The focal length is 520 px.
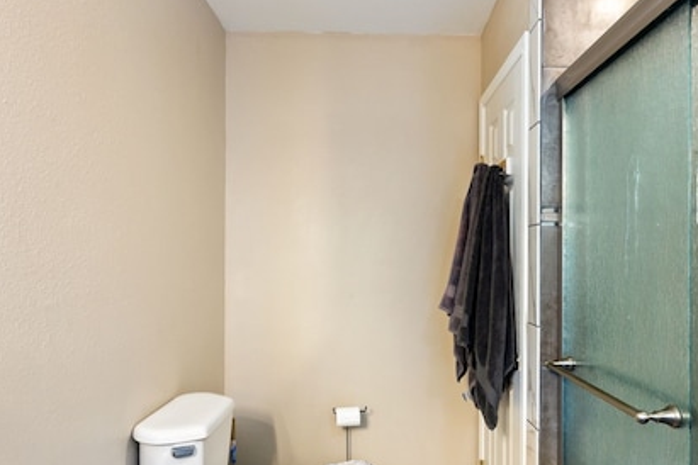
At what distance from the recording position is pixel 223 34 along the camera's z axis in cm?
256

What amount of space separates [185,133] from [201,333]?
2.62 feet

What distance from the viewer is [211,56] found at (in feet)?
7.74

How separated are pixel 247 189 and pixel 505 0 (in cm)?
140

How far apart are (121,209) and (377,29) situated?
1569mm

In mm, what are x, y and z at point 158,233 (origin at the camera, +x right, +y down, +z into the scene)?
(-613, 7, 1738)

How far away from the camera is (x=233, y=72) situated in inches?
101

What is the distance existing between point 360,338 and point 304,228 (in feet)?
1.97

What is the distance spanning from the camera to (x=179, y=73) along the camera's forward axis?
1957mm

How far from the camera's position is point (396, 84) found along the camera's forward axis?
8.34 ft

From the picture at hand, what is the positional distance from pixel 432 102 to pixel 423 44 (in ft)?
0.93

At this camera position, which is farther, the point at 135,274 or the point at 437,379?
the point at 437,379

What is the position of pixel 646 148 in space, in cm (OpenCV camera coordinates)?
(70, -20, 118)

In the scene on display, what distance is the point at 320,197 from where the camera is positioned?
2.53 m

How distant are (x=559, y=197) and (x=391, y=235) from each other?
1.01m

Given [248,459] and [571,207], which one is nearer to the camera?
[571,207]

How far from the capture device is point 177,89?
6.35 ft

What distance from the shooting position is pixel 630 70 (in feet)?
4.14

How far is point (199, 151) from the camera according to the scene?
2.18 metres

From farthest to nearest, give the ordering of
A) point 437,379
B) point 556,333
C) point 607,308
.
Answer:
point 437,379 > point 556,333 > point 607,308

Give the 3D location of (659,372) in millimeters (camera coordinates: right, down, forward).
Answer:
(695, 313, 1095)

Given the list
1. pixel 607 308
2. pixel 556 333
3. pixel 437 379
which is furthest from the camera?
pixel 437 379

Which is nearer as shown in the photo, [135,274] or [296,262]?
[135,274]
